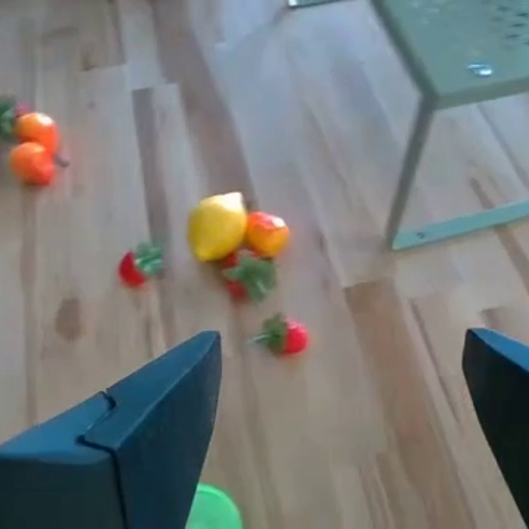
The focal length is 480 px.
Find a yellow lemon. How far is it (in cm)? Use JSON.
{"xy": [219, 215], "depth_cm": 34.0}
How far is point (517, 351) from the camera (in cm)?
9.0
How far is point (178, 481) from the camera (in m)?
0.078
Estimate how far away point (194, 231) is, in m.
0.339
